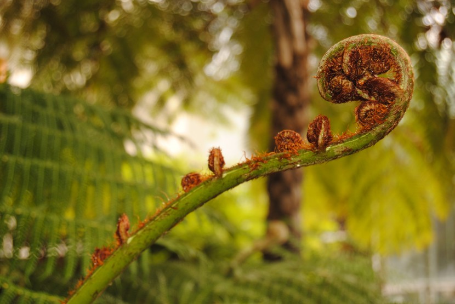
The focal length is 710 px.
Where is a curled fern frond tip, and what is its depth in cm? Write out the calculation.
Position in the image: (368, 80)
Opposite edges: (335, 44), (402, 116)
Apparent span = sqrt((402 - 335)**2 + (116 - 44)**2) = 98 px
Real span ~ 6.0 cm
Depth = focal length * real span / apparent span = 710 * 6.0 / 98 = 43.5 cm
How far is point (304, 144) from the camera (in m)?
0.431
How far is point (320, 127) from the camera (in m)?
0.426
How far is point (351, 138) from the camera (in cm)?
42.4
